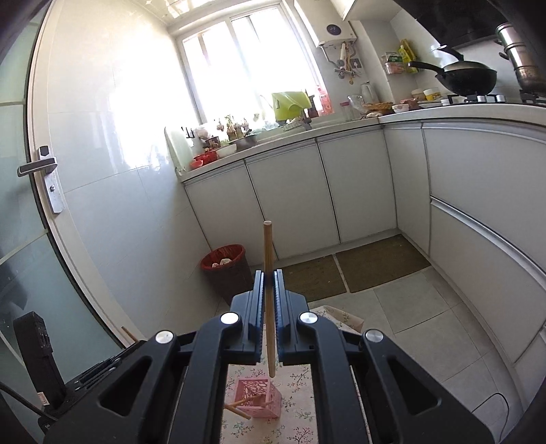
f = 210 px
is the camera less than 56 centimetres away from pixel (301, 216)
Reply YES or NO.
NO
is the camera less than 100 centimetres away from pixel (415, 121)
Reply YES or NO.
YES
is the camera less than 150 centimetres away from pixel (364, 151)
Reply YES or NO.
YES
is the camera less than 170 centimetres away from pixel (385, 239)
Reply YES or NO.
YES
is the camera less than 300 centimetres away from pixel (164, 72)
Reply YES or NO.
YES
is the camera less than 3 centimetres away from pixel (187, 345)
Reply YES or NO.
NO
